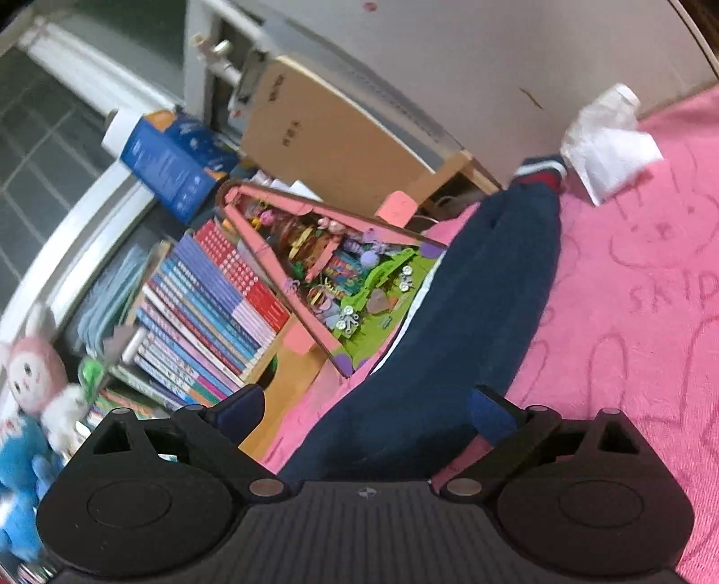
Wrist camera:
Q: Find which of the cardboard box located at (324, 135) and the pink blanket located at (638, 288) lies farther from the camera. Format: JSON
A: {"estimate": "cardboard box"}
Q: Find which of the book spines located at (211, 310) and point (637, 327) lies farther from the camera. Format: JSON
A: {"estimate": "book spines located at (211, 310)"}
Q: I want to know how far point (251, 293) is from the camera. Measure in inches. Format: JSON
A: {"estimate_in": 19.6}
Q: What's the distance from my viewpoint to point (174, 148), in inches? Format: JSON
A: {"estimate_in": 16.9}
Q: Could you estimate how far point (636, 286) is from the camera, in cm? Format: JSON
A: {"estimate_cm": 11.7}
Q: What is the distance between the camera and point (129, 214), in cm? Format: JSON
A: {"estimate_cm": 56.8}
